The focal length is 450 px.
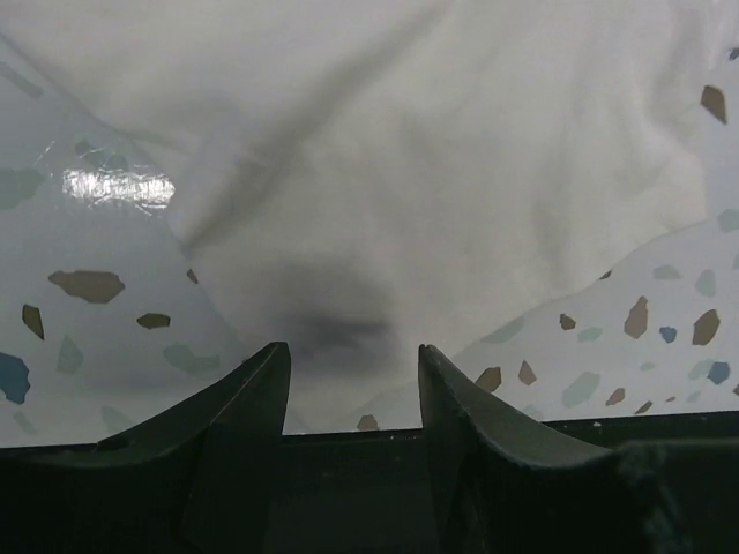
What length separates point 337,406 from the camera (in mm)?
181

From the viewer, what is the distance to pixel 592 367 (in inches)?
7.98

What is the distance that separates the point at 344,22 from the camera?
0.425ft

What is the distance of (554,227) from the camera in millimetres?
171

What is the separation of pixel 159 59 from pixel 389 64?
66mm

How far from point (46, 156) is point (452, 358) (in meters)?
0.153

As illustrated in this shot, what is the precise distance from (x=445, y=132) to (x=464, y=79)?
0.056ft

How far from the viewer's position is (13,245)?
0.439 ft

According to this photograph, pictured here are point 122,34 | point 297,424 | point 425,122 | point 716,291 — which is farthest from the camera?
point 716,291

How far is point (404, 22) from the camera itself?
133 mm

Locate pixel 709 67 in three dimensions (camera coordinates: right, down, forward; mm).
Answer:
(118, -76, 158)

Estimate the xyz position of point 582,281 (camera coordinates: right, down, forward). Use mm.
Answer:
(84, 0, 183)

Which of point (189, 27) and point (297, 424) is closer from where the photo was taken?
point (189, 27)

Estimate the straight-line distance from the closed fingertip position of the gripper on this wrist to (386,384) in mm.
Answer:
40

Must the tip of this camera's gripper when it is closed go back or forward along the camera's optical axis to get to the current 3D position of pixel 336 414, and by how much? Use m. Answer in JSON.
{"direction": "forward", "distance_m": 0.035}

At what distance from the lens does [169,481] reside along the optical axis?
0.060 metres

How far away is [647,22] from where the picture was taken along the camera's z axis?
0.484ft

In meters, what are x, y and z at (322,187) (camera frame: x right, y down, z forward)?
(-0.018, -0.030, 0.147)

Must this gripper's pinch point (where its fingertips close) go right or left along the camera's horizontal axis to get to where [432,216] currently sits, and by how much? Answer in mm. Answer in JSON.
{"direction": "right", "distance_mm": 28}

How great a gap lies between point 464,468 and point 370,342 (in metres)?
0.098

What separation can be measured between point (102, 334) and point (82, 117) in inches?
2.73

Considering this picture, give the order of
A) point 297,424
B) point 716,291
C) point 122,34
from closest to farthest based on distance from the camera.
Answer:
point 122,34
point 297,424
point 716,291

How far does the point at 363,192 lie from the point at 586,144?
0.082 m

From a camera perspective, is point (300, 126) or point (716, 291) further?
point (716, 291)

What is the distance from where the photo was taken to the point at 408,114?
0.143 m

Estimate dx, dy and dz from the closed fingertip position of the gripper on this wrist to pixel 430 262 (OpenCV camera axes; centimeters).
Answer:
(2.8, -3.1, 1.7)
